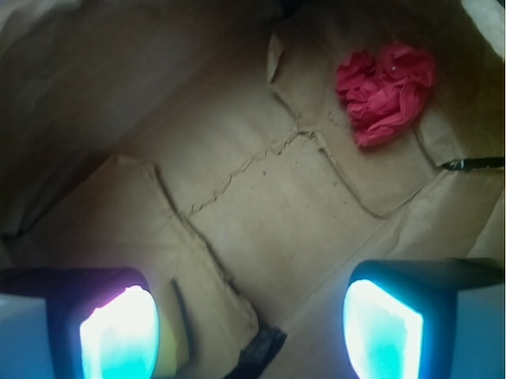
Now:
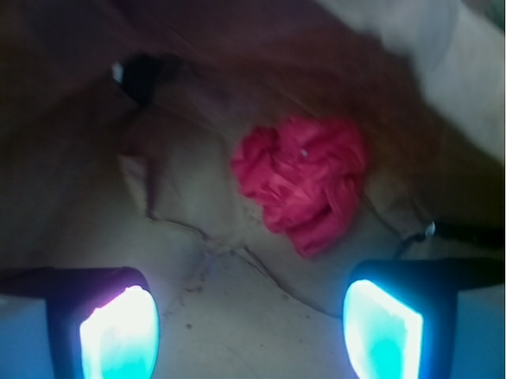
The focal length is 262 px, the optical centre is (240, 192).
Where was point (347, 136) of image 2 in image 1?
[425, 65]
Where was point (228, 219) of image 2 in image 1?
[316, 112]
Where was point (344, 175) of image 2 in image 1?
[416, 86]
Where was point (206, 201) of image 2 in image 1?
[306, 95]
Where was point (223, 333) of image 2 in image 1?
[285, 185]
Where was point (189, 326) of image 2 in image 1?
[264, 172]
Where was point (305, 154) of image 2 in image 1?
[394, 68]
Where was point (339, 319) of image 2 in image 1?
[368, 208]
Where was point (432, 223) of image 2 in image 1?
[461, 161]
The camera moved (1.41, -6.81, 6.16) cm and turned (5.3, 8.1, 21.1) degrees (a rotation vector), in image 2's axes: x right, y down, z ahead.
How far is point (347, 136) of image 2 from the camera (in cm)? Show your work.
Same point in image 1: (425, 65)
Lens distortion: too large to triangulate
Depth ≈ 9.8 cm
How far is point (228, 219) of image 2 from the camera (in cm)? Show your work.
Same point in image 1: (316, 112)
Lens distortion: small
With the camera's turn undone = (316, 112) rotated by (-5.3, -8.1, -21.1) degrees = (249, 125)
Shift in y = 125 − 219 = -94 px
Pixels from centre = 125 − 192 = -67 px
Depth = (focal length × move down − pixels from centre × move ahead) / shift = (262 × (-6.81) − (-67) × 6.16) / (-94) = (-1784.22 − (-412.72)) / (-94) = -1371.5 / (-94) = 14.6 cm
